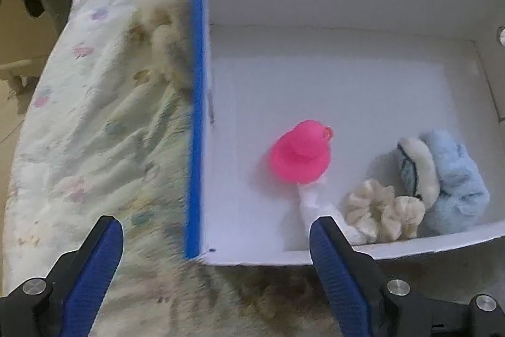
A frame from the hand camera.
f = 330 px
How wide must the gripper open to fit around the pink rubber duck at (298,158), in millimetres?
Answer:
47 millimetres
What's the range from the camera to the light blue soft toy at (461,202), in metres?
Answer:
0.204 metres
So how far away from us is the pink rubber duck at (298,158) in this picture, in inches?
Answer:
9.5 inches
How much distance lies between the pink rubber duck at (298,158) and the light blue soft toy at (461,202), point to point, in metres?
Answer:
0.142 metres
